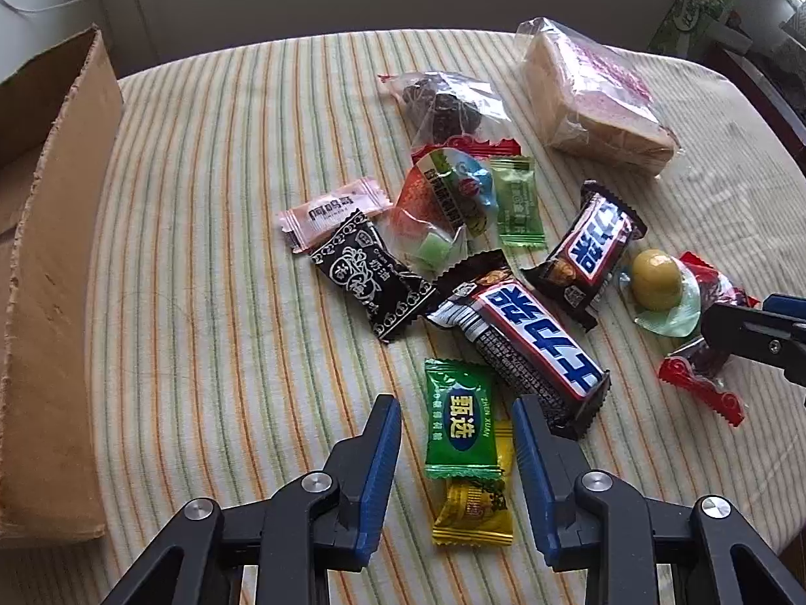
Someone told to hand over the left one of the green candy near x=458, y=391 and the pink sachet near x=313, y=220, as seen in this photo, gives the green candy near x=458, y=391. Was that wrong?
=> yes
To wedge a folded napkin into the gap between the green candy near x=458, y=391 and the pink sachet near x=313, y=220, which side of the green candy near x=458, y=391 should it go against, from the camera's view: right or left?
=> left
